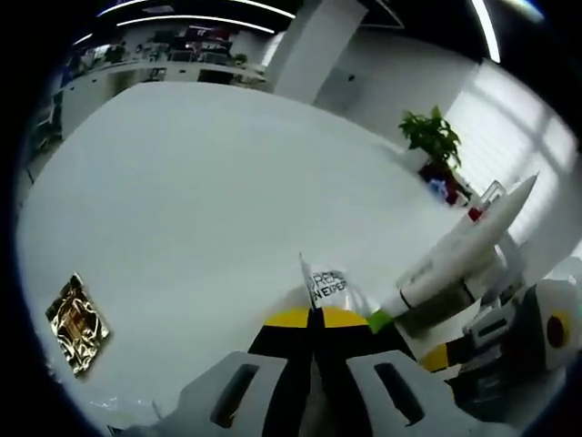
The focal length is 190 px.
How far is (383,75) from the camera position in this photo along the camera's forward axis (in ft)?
6.697

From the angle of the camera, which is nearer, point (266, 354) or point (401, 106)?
point (266, 354)

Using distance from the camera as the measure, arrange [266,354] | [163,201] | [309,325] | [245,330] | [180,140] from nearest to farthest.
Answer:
[266,354], [309,325], [245,330], [163,201], [180,140]

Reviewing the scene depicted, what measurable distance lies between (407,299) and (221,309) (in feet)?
0.500

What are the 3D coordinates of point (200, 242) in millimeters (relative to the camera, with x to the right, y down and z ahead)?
(-92, 15, 144)

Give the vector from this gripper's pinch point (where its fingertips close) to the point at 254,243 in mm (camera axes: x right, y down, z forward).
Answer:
(-48, -33, 45)

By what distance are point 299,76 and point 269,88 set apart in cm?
43.8

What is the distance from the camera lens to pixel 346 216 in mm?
266

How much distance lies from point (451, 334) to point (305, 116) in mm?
747

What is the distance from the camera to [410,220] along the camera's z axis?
1.212 ft

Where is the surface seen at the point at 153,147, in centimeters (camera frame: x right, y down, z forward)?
(-22.4, -11.0, 19.1)

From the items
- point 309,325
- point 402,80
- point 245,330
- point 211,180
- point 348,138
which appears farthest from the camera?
point 402,80

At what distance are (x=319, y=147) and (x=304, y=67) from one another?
94.50 inches

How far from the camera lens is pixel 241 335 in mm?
109

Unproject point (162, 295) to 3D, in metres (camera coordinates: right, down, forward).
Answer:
(-0.104, 0.050, 0.099)

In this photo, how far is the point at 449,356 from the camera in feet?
0.304

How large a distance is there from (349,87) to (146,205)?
10.636 feet

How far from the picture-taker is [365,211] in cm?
30.1

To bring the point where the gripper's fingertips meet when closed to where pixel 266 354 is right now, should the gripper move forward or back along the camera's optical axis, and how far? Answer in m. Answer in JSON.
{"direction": "back", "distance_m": 0.062}

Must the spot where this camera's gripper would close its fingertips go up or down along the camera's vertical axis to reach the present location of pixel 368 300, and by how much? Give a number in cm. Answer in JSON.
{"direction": "down", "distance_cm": 2.4}

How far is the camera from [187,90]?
43.8 centimetres

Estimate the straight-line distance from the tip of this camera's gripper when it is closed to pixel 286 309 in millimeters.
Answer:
25

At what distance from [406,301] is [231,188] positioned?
21.7 cm

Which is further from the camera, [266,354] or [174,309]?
[174,309]

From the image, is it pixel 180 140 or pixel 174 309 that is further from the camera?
pixel 180 140

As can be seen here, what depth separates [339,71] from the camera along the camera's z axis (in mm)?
2428

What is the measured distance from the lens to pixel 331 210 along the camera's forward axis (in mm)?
259
